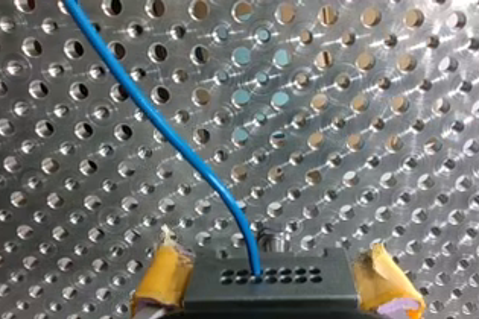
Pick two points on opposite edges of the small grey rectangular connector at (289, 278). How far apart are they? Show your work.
Real size ≈ 4.3 cm
Edges: (190, 280), (351, 278)
Size in pixels = √((351 − 190)² + (280 − 278)²) = 161 px
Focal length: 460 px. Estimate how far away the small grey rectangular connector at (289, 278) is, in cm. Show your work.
Depth = focal length × real size / size in pixels = 460 × 4.3 / 161 = 12.3 cm
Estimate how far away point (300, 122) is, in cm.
23.7
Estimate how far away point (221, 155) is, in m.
0.24
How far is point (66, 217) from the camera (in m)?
0.26
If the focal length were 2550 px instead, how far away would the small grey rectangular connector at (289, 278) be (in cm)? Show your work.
Depth = focal length × real size / size in pixels = 2550 × 4.3 / 161 = 68.1 cm
